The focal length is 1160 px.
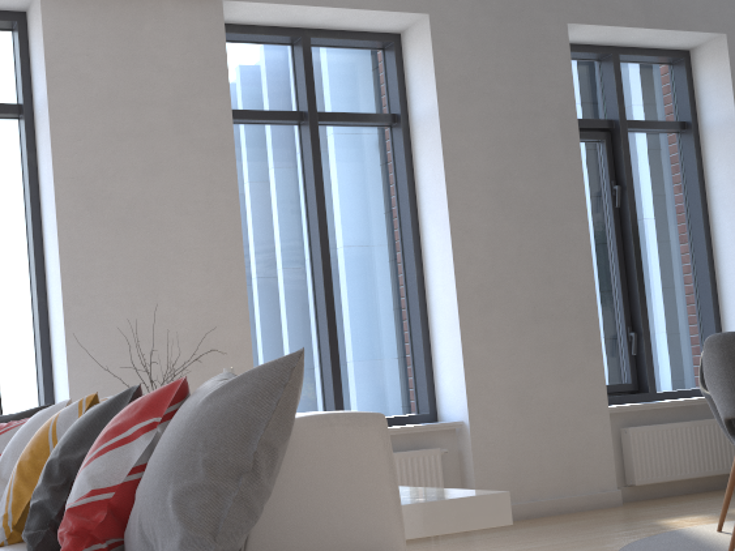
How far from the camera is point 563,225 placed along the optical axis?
23.6 feet

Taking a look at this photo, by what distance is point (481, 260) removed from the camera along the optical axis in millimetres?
6878

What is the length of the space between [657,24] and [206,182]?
3.36 m

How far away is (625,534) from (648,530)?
0.50 feet

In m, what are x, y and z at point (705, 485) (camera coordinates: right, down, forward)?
(2.17, 1.35, 7.59)

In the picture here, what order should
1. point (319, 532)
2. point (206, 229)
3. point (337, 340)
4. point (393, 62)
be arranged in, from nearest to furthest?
point (319, 532)
point (206, 229)
point (337, 340)
point (393, 62)

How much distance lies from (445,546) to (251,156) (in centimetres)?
253

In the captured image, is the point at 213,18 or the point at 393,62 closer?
the point at 213,18

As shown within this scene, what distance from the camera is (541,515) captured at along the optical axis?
6.80m

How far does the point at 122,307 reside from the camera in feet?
19.1

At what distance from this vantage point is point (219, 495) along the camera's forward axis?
2144 mm

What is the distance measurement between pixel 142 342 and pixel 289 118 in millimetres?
1770

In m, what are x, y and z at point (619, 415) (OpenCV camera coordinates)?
(1.57, 0.88, 7.37)

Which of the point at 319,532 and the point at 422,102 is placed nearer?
the point at 319,532

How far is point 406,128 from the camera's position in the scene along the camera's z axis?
717 cm

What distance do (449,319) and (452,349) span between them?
18 cm

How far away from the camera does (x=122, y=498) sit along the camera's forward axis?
2.47 metres

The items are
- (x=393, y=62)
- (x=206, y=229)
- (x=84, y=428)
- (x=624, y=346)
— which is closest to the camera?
(x=84, y=428)

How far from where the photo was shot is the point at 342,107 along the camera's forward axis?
23.4 feet

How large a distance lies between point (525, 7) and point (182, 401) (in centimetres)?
534

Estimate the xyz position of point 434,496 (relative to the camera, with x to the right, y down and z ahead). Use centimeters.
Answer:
(16, 54, 282)

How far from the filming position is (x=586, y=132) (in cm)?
791

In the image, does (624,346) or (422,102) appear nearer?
(422,102)
